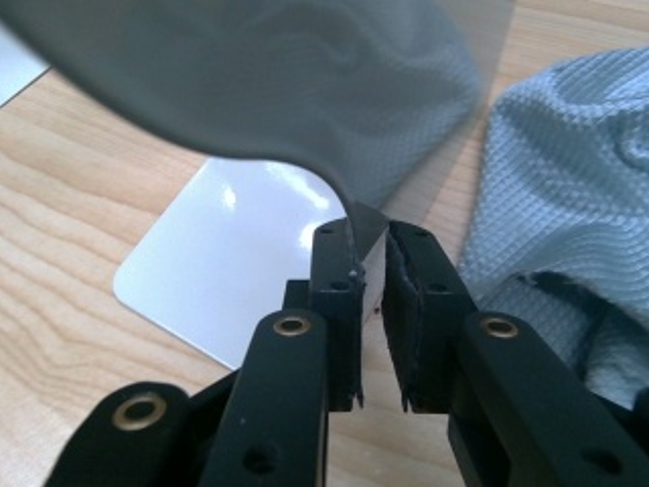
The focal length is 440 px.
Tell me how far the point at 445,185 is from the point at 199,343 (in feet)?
0.331

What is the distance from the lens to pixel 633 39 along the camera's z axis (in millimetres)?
183

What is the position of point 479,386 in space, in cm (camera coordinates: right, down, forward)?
(2.2, 2.1, 6.3)

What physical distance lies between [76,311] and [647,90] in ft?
0.697

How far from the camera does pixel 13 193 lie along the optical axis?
0.183 meters

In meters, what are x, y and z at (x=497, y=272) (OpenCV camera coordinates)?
(0.053, 0.009, 0.134)

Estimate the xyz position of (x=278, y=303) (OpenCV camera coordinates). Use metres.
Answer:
(-0.014, 0.019, 0.141)

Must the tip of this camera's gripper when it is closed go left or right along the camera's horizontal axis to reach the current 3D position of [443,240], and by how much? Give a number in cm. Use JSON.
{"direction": "right", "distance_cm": 2.9}

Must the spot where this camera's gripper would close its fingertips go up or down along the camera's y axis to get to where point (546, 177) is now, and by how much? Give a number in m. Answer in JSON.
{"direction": "up", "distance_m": 0.029}

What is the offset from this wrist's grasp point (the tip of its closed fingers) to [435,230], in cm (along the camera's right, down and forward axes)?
(2.6, -1.1, 3.6)

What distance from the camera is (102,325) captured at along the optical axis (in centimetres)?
14.9

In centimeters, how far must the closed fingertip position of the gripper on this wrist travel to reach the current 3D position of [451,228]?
5.1

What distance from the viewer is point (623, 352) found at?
11.0cm

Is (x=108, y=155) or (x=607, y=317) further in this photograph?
(x=108, y=155)

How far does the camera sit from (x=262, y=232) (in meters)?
0.161

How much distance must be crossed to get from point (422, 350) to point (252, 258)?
0.286 feet

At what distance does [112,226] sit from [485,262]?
135 millimetres

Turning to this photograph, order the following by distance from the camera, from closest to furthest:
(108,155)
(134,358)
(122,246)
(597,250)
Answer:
(597,250) → (134,358) → (122,246) → (108,155)

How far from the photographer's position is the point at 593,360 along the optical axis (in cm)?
11.6

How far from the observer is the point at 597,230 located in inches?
5.23

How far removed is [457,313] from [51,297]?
145mm

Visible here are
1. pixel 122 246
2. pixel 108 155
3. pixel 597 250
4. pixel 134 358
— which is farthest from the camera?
pixel 108 155

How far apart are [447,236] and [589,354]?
0.177 ft

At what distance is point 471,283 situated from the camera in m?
0.135

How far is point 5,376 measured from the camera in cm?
14.5

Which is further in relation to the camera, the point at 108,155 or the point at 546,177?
the point at 108,155

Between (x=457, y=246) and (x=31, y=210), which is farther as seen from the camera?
(x=31, y=210)
